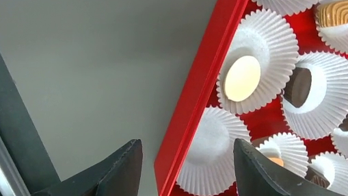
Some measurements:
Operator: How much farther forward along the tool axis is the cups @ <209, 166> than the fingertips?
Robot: 1.5 inches
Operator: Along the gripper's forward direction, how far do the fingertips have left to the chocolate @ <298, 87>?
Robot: 3.2 inches
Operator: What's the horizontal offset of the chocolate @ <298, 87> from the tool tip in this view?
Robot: 3.7 inches right
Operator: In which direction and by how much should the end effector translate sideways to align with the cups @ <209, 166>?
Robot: 0.8 inches right
